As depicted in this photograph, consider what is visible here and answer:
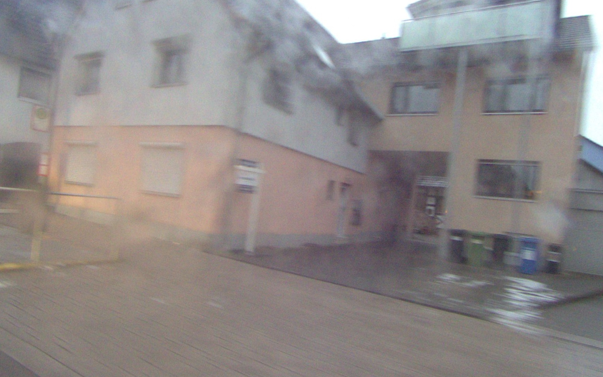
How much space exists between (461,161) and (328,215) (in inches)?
207

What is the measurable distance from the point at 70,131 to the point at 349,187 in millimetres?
9751

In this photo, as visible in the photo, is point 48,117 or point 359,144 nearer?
point 48,117

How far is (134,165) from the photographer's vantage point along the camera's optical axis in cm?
1086

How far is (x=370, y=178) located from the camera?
16.4m

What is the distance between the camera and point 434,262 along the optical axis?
1157cm

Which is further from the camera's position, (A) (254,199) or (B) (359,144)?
(B) (359,144)

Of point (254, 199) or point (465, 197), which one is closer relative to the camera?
point (254, 199)

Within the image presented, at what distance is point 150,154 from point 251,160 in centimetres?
281

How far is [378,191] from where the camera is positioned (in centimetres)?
1730

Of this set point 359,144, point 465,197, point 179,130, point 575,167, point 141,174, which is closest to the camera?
point 179,130

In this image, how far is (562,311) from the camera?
697cm

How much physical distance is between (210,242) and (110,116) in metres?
5.34

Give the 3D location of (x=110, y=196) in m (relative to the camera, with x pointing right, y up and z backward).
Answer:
(-5.50, -0.24, -11.42)

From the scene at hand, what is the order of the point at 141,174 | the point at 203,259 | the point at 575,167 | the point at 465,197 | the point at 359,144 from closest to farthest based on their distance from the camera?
the point at 203,259 → the point at 141,174 → the point at 575,167 → the point at 465,197 → the point at 359,144

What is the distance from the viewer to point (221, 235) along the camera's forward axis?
923 centimetres

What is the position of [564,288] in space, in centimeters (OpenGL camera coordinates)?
(643, -236, -910)

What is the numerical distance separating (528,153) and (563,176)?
4.23ft

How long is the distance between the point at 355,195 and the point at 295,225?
437cm

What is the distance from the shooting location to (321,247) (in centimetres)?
1252

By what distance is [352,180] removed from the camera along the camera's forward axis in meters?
15.2

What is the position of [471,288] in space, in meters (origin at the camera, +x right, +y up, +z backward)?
(3.64, -2.05, -8.05)

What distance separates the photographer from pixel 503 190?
16.5 m
